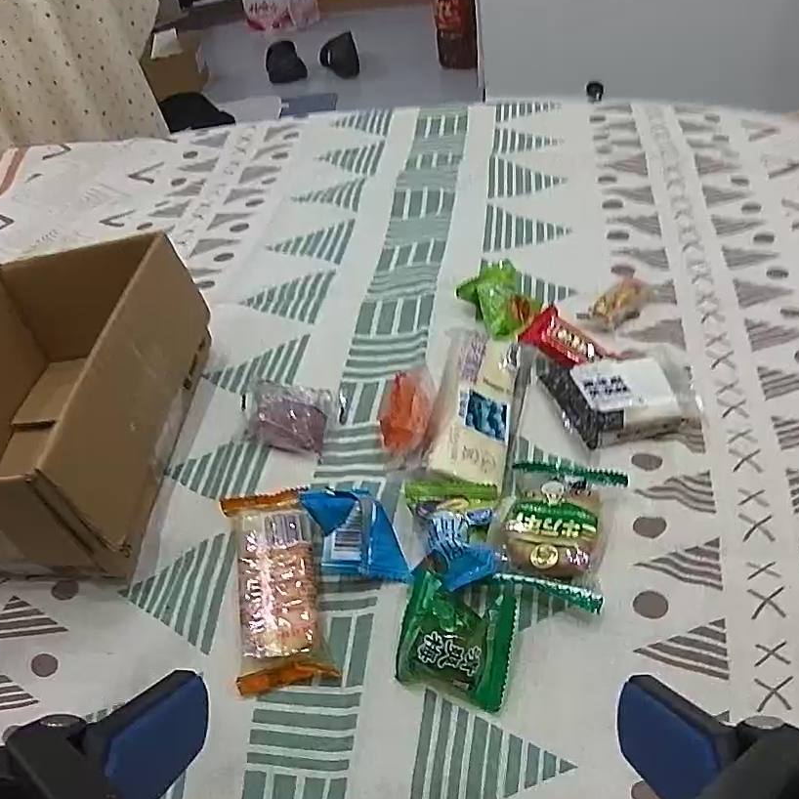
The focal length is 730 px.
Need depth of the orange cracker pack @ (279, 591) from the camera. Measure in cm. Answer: 35 centimeters
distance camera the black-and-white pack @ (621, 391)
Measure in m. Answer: 0.40 meters
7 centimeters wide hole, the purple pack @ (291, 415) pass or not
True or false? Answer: True
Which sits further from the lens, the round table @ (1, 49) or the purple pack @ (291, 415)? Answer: The round table
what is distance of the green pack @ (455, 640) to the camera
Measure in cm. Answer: 31 centimeters
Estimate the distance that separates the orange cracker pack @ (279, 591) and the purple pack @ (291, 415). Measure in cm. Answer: 12 centimeters
